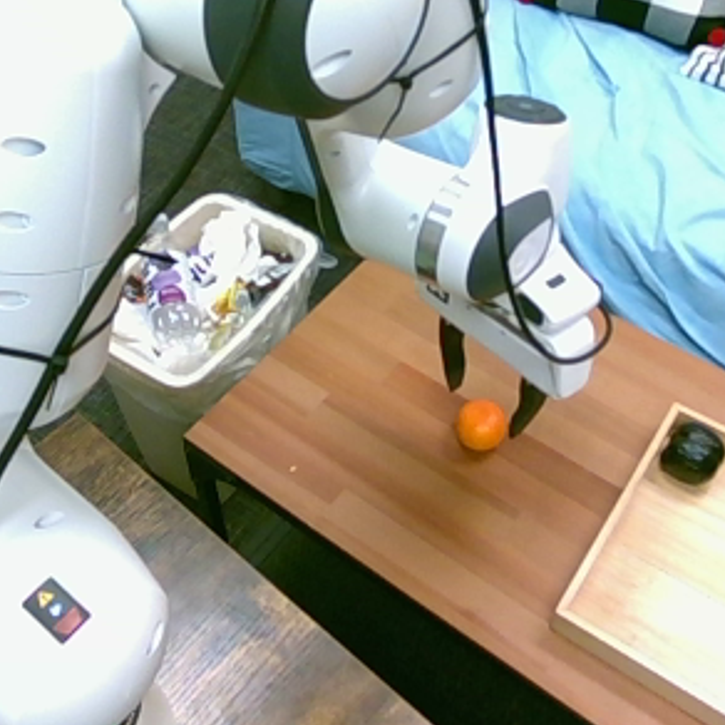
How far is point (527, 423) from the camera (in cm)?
96.7
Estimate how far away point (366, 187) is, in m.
0.78
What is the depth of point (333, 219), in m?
0.80
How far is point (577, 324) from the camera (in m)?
0.86
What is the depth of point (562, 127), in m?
0.79
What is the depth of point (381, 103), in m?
0.56
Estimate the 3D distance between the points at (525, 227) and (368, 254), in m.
0.13
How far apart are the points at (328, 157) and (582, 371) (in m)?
0.32
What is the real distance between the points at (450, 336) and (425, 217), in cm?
26.4
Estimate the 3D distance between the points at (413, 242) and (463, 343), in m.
0.26
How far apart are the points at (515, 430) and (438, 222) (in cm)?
30.5
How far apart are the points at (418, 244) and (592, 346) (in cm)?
21.3
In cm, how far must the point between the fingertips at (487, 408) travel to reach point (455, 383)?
4.2
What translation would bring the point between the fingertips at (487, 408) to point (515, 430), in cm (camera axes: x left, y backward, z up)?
-2.0, 4.3, -1.6
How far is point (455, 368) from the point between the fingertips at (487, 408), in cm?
5.2
